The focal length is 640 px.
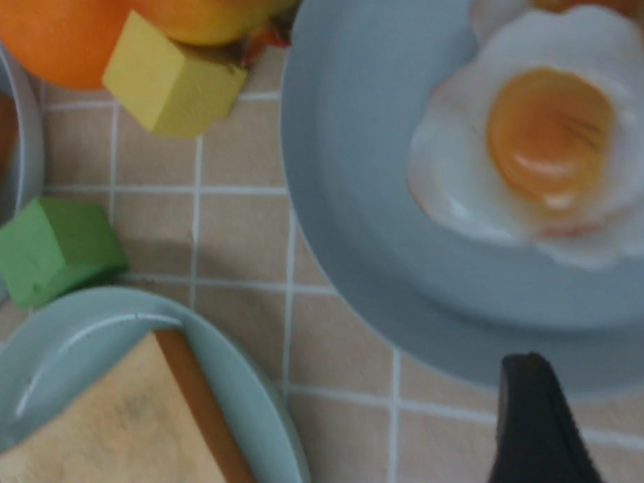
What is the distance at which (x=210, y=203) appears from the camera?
0.990 feet

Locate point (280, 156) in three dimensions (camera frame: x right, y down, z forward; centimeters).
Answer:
(-1.7, -3.5, 26.5)

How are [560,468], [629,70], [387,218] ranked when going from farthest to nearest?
[387,218] > [629,70] > [560,468]

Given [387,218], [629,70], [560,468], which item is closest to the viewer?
[560,468]

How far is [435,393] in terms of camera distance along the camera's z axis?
248mm

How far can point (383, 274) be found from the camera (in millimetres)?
251

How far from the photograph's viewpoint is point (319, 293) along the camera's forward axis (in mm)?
274

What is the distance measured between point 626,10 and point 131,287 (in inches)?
9.61

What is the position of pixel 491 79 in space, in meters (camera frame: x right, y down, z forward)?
(0.059, -0.057, 0.220)

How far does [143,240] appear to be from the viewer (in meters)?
0.316

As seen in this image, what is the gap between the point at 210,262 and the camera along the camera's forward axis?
29.9 cm

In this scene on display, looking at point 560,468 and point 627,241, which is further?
point 627,241

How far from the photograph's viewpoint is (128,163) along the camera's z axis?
0.324 metres

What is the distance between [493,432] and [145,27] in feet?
0.701

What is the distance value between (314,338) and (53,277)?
4.72 inches

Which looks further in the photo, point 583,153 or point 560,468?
point 583,153

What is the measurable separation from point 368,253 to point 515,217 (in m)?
0.063

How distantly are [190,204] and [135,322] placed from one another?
0.202 feet

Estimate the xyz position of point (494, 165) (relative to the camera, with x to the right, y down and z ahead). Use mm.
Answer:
(61, -27, 223)

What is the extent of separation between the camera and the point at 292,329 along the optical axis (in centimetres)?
27.8

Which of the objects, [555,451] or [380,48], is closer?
[555,451]

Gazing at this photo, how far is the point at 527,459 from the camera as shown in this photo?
0.084m

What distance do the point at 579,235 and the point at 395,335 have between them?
0.075 metres
